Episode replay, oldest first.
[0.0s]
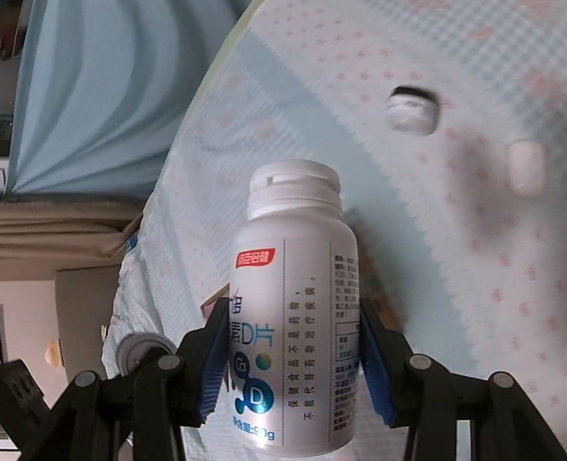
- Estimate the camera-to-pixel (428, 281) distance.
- ~0.319 m
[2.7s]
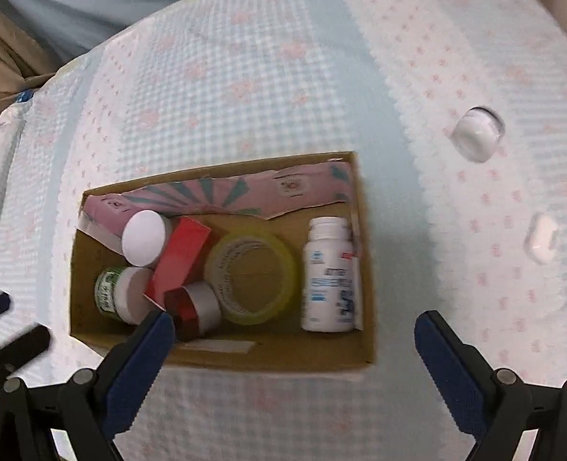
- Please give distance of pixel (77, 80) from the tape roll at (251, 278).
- ~0.713 m
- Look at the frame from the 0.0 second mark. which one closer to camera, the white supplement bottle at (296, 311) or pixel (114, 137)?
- the white supplement bottle at (296, 311)
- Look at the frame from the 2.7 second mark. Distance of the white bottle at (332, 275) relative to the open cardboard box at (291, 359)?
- ~0.085 m
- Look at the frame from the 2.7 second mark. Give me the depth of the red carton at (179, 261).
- ~0.315 m
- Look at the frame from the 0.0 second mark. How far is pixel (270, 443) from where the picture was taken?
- ~0.081 m
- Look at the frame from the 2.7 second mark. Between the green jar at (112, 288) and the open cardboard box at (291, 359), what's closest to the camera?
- the open cardboard box
